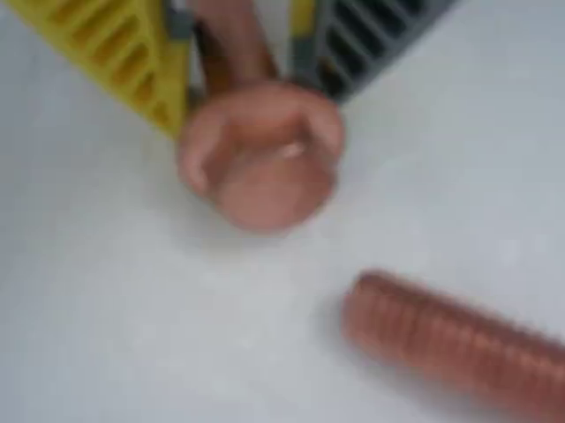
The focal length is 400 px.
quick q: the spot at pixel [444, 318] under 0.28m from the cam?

Yes

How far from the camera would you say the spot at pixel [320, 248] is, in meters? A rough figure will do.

About 0.14m.

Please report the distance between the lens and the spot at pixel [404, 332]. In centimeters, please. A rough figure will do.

12cm or so.

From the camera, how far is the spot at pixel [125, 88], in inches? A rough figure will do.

It's roughly 3in from the lens.

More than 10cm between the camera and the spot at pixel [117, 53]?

No

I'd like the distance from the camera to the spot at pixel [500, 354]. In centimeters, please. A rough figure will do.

I'd say 12cm.

